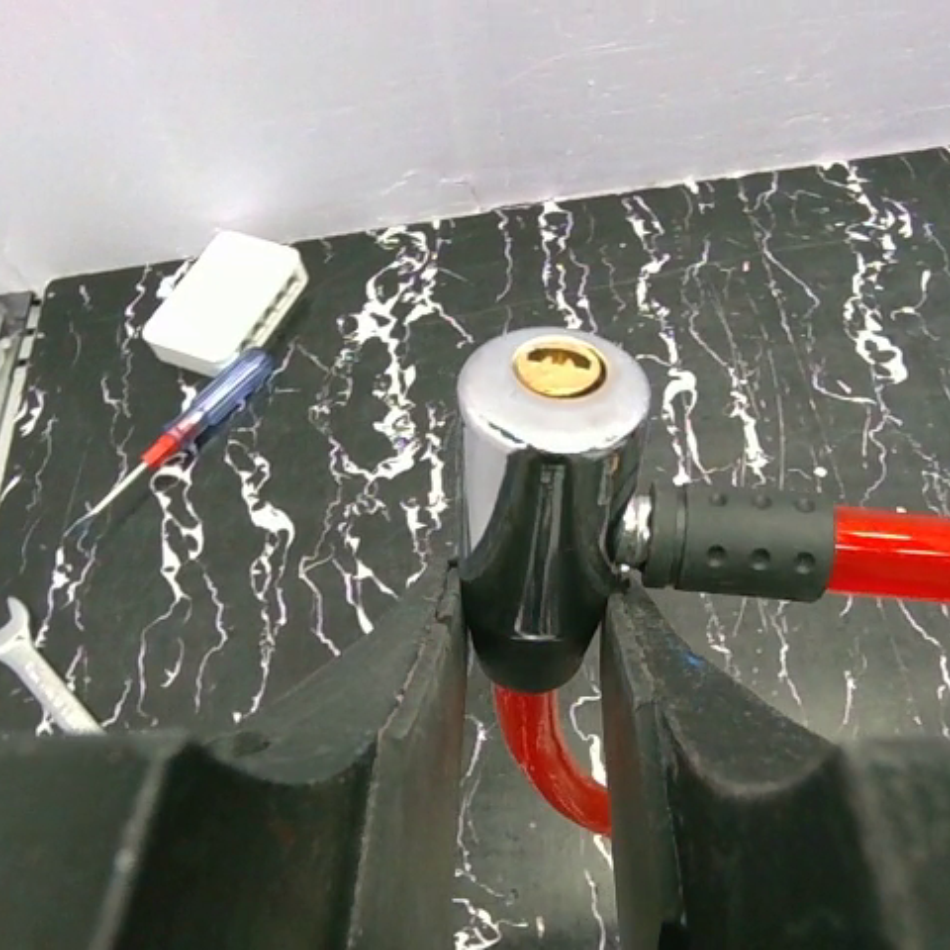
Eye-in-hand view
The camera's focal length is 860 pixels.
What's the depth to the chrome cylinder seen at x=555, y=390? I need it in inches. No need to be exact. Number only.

4

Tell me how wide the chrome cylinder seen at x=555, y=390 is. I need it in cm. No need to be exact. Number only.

2

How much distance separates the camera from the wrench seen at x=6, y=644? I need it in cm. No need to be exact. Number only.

47

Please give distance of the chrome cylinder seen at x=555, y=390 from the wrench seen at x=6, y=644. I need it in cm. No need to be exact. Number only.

49

